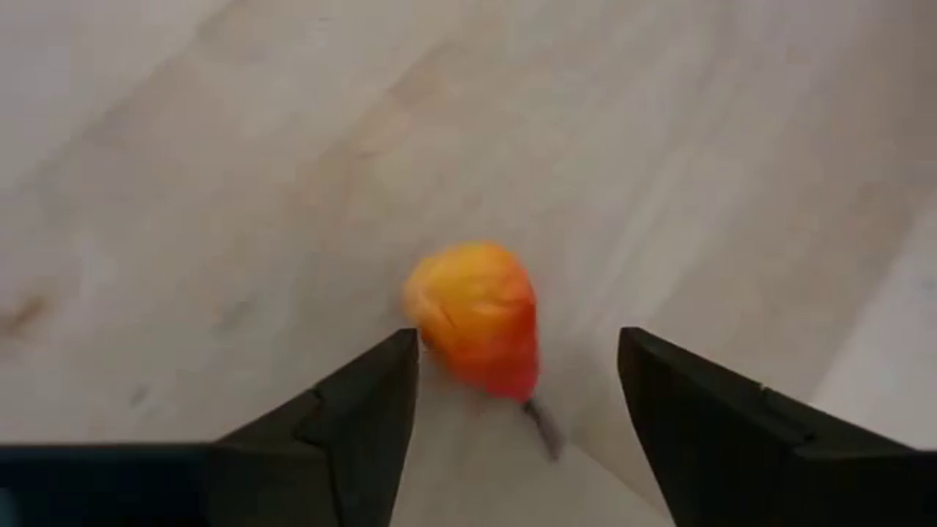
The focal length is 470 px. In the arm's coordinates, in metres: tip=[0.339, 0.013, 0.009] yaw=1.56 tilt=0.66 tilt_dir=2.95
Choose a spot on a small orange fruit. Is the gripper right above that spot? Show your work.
Small orange fruit: pixel (476, 318)
Where the gripper would land: (515, 344)
Error right in the picture ≈ -0.010 m
Error up in the picture ≈ 0.005 m
Picture right, in the arm's axes = (cos(yaw), sin(yaw)) = (cos(1.56), sin(1.56)) = (0.011, 1.000)
Picture up, in the arm's axes = (-sin(yaw), cos(yaw)) = (-1.000, 0.011)
Move = error right × picture right + error up × picture up = -0.010 × (0.011, 1.000) + 0.005 × (-1.000, 0.011) = (-0.005, -0.010) m
Goal = tip + move = (0.339, 0.013) + (-0.005, -0.010) = (0.334, 0.003) m
Length of the move = √((-0.005)² + (-0.010)²) = 0.011 m
Lined up (within 0.02 m)? 0.011 < 0.02, so yes
